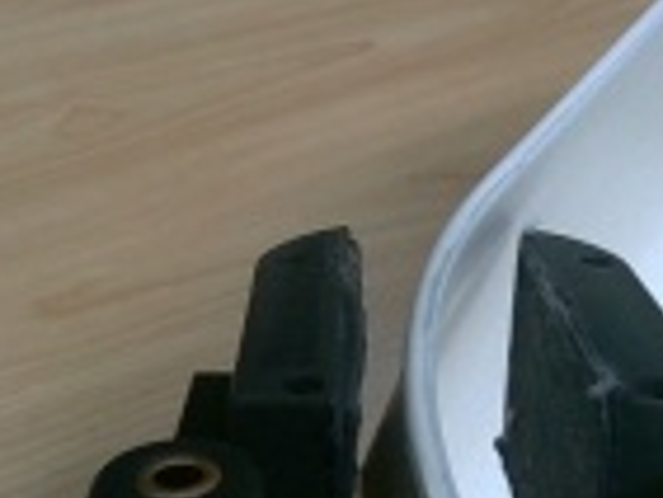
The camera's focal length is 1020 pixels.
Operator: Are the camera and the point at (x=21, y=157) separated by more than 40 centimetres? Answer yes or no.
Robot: no
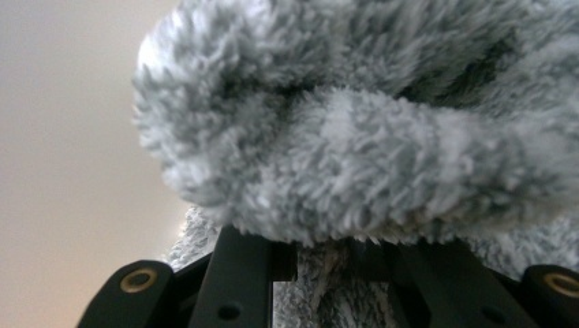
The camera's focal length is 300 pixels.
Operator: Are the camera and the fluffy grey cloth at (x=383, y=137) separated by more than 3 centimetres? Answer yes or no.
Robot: yes
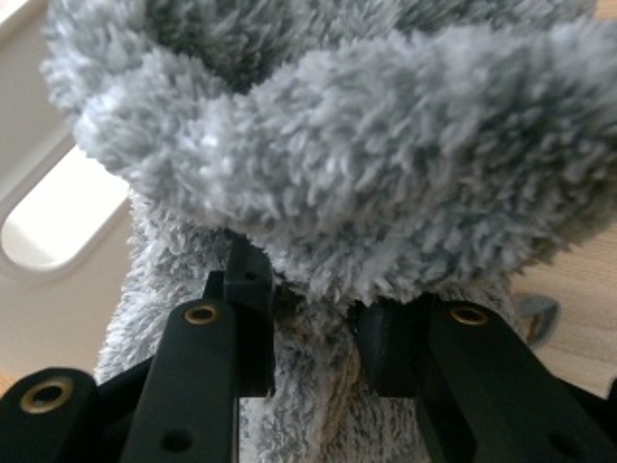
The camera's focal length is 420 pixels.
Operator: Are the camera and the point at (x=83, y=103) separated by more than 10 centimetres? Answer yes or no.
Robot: no
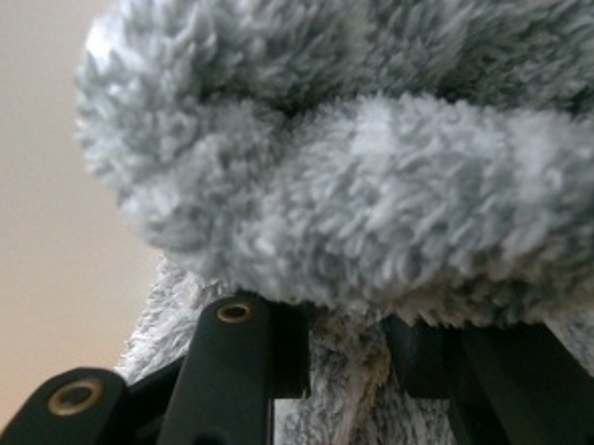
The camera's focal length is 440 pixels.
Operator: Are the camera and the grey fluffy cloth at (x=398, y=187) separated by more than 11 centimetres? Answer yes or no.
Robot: no
